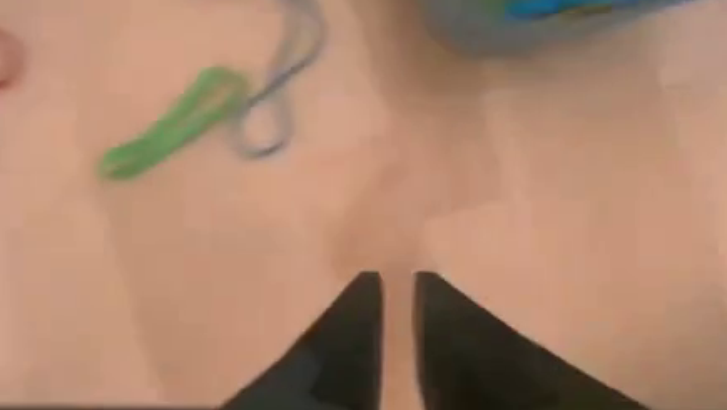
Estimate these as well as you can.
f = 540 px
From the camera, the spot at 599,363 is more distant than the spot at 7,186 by 3.7 cm.
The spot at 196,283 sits 24.8 cm from the camera.
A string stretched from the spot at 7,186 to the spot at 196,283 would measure 9.5 cm.
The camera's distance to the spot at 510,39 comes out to 26.7 cm.
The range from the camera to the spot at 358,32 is 25.8 cm.
